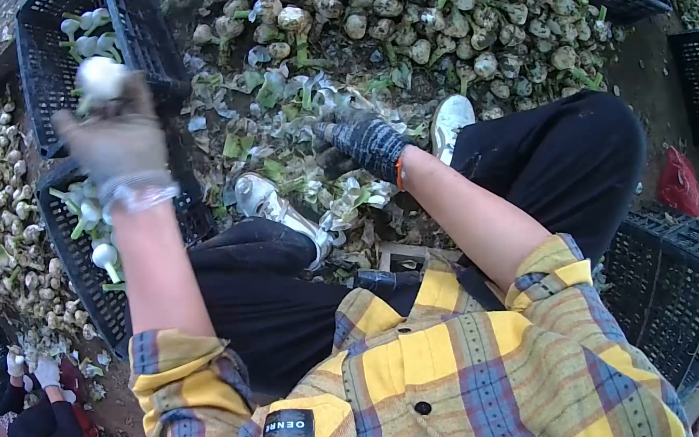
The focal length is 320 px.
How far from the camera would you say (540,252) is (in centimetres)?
26.3

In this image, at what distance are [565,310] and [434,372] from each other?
0.12 m

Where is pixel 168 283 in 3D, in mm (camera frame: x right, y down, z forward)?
(-148, 54, 229)

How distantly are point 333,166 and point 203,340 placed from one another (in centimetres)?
26.9

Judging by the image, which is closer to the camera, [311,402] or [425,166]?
[311,402]

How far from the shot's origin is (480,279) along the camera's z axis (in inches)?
14.11

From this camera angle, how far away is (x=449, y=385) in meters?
0.20

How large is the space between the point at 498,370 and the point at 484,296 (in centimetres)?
14.9

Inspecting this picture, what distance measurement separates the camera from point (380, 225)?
0.72m

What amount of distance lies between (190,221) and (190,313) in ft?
1.34

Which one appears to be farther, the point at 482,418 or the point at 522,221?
the point at 522,221

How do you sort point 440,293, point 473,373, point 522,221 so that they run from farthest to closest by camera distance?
point 440,293, point 522,221, point 473,373

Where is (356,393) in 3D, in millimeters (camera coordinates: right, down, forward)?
(10, 142, 234)

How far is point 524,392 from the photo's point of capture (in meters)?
0.17

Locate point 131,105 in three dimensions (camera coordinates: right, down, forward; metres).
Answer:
(-0.218, -0.117, 0.256)

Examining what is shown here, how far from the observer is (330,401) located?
0.734ft

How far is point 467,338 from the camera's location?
0.769ft

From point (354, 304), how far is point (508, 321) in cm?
19.8

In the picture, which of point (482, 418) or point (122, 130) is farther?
point (122, 130)

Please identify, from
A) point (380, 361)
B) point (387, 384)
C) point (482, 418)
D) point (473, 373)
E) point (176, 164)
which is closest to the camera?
point (482, 418)

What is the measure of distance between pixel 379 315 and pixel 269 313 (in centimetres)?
12.6

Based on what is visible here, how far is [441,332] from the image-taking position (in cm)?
25.5

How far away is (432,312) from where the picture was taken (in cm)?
34.0
